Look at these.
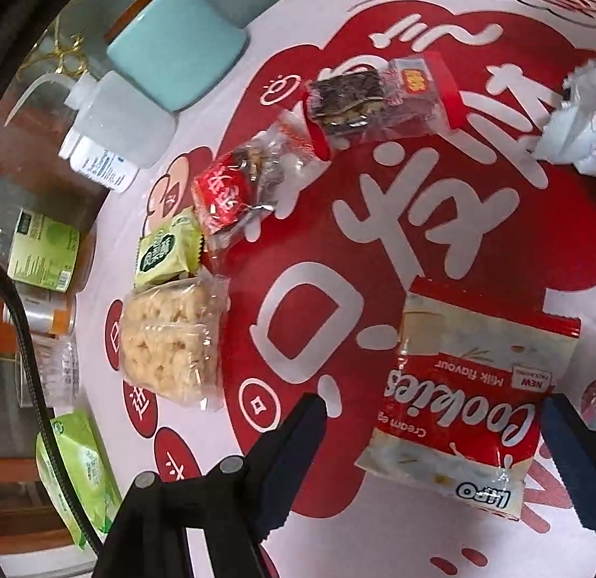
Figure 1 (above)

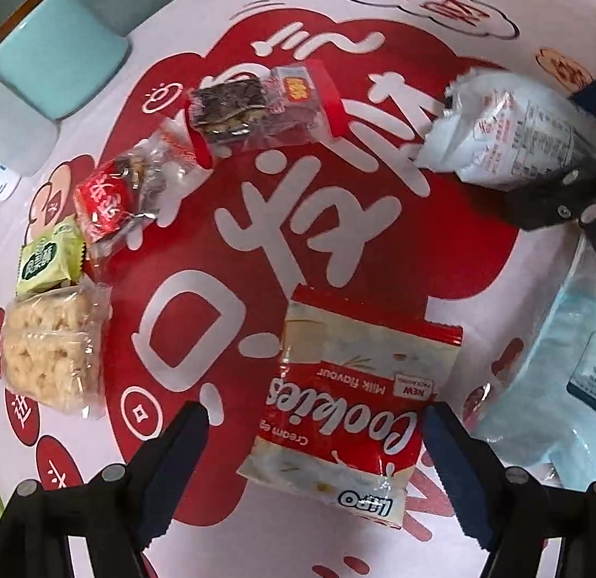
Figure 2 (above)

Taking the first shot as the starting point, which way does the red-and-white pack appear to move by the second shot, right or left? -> left
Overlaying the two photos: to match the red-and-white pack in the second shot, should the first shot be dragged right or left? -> left
